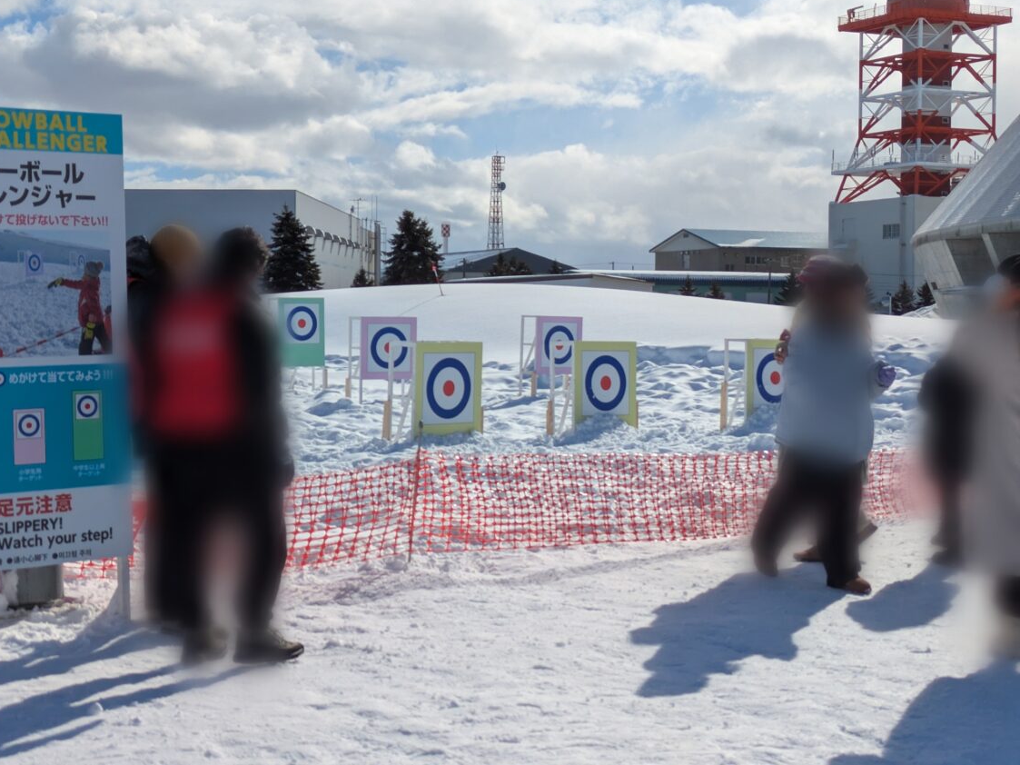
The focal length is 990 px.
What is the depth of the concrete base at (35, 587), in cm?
393.0
